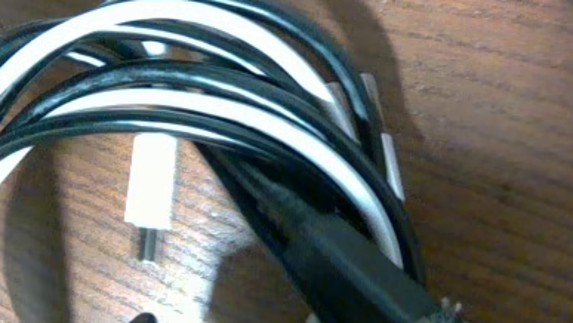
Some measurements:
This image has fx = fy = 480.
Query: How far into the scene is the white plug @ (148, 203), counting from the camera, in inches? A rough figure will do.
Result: about 4 in
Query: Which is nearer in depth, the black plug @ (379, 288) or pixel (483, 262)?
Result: the black plug @ (379, 288)
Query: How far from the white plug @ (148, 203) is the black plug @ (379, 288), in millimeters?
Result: about 63 mm
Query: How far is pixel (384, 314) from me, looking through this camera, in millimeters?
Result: about 66 mm
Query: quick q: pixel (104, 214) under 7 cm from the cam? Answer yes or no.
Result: no
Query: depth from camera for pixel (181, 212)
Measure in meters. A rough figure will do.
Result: about 0.11 m
